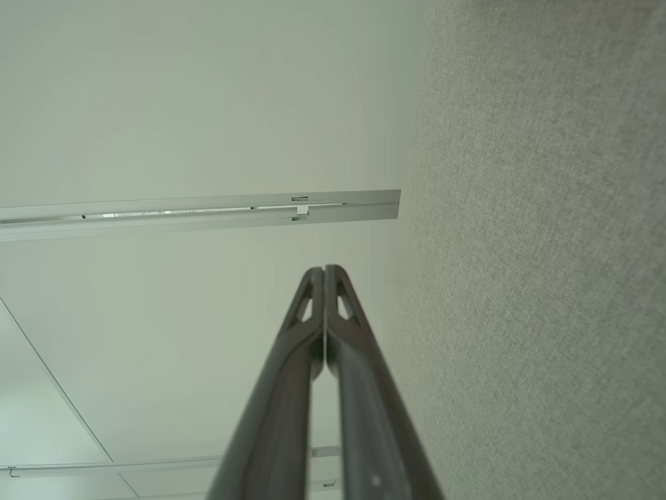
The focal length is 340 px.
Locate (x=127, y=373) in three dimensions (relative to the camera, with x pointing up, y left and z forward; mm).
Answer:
(-375, 620, 993)

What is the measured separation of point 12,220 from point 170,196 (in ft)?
1.177

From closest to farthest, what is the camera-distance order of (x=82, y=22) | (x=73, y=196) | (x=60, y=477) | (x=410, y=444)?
(x=410, y=444)
(x=82, y=22)
(x=73, y=196)
(x=60, y=477)

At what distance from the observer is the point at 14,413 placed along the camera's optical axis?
39.08 inches

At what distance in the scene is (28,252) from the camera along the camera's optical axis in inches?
29.11

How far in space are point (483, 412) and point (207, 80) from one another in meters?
0.642

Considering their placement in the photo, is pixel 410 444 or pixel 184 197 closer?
pixel 410 444

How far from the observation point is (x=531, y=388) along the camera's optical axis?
0.621ft

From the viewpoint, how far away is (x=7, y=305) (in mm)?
804

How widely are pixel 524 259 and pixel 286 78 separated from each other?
560 mm

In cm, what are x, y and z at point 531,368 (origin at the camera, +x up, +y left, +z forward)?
(-6.3, -10.6, 18.8)

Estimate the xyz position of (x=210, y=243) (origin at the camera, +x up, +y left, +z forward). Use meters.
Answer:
(0.015, 0.285, 0.785)

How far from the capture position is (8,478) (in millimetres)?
1189

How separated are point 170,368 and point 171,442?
430mm

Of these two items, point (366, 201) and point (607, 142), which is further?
point (366, 201)

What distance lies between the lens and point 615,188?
0.135 metres

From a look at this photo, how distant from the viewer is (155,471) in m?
1.278

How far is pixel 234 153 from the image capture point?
26.71 inches

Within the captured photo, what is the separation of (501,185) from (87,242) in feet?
2.792

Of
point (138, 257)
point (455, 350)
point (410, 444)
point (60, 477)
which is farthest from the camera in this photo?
point (60, 477)

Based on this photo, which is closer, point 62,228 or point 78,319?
point 62,228

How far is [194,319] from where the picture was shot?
90.6 cm

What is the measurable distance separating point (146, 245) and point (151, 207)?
0.344ft
